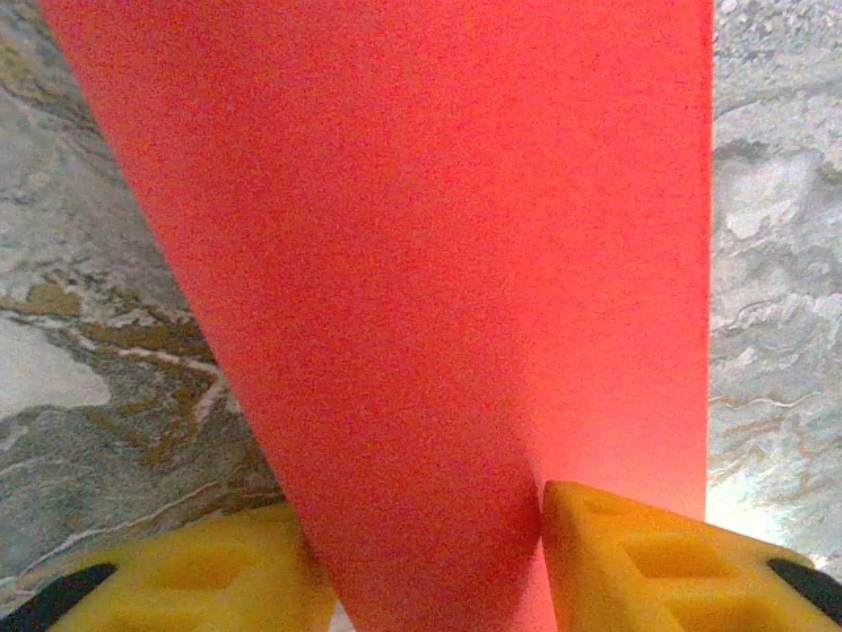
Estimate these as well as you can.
1. Which way should you move, and how far in each direction, so you point directly at the red paper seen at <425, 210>, in centimetres? Roughly is fine. Tell me briefly.
Just 0 cm to the left and 5 cm up.
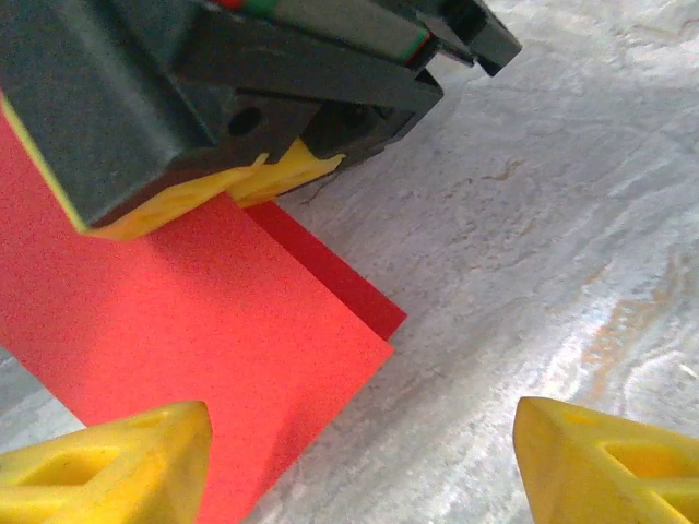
2. Which way should you move, and how far in each direction, so you point directly at the red paper seen at <198, 310>, in centimetres? Roughly is fine. Tell me briefly.
Just 5 cm to the left and 1 cm up.
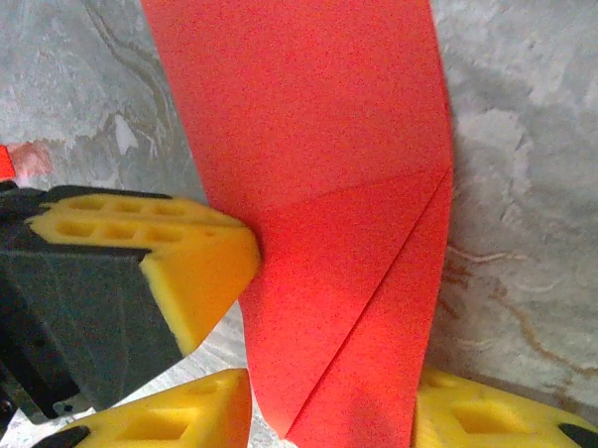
3. Which way should you move, and how far in each direction, so you point directly at the paper seen at <311, 103>, in centimetres? Roughly is fine. Tell me briefly.
Just 0 cm to the left and 6 cm up.
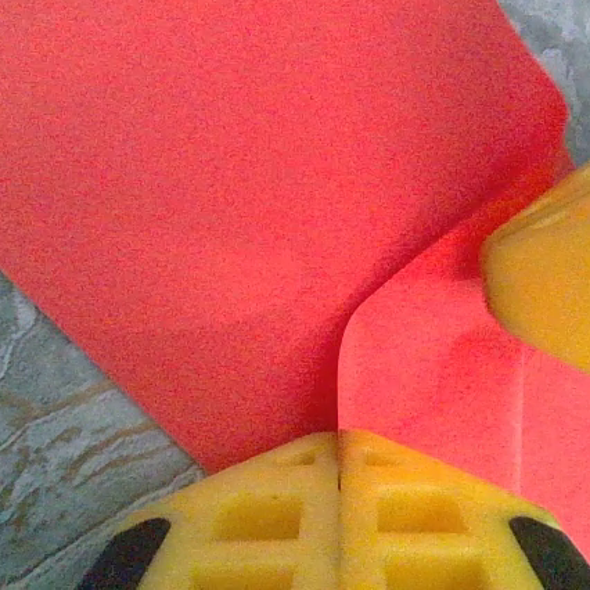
4. Which way should you move, and how far in each direction, so you point directly at the thin bright red paper sheet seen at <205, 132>, in centimetres? Roughly is fine. Tell me briefly.
Just 2 cm to the left and 5 cm up.
